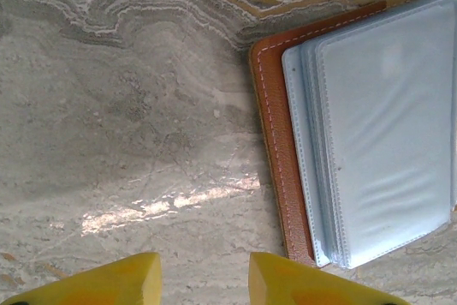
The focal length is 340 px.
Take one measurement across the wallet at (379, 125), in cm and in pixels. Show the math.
True size: about 9.8 cm
Endpoints: (357, 9), (403, 245)
Size in pixels = sqrt((403 - 357)^2 + (245 - 9)^2) = 240 px
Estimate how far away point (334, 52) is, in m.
0.108
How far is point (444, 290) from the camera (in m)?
0.190
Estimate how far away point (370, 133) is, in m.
0.120
